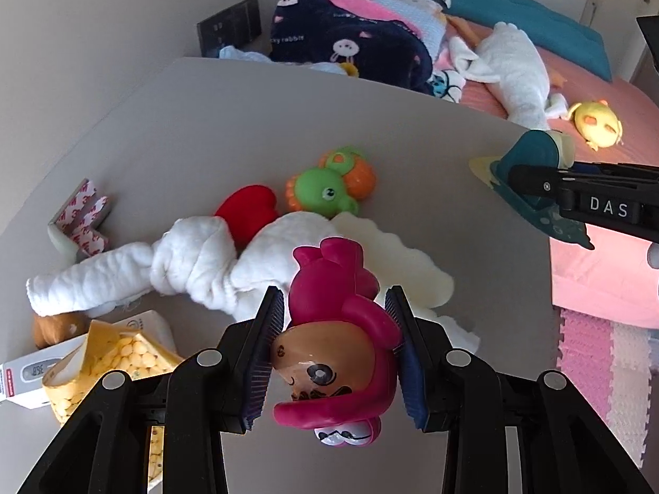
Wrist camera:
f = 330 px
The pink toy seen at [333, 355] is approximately 3 cm in width.
